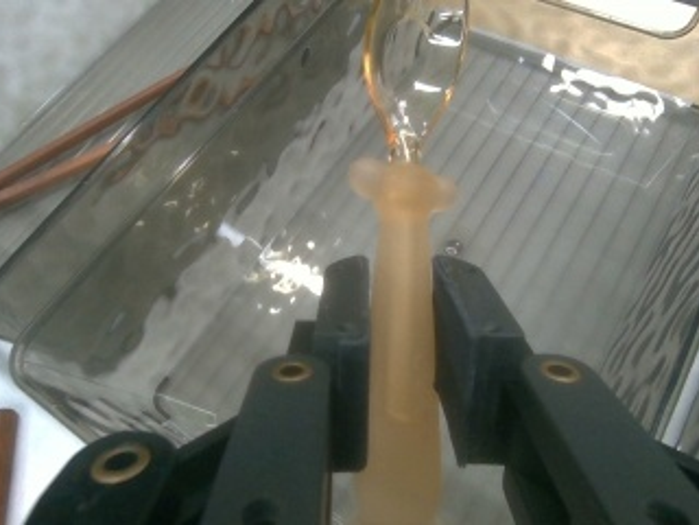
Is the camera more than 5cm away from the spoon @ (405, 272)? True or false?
true
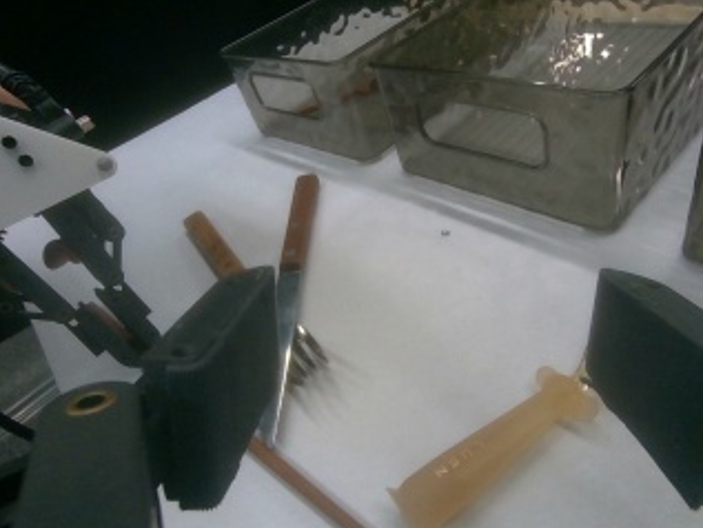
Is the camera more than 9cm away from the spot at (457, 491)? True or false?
true
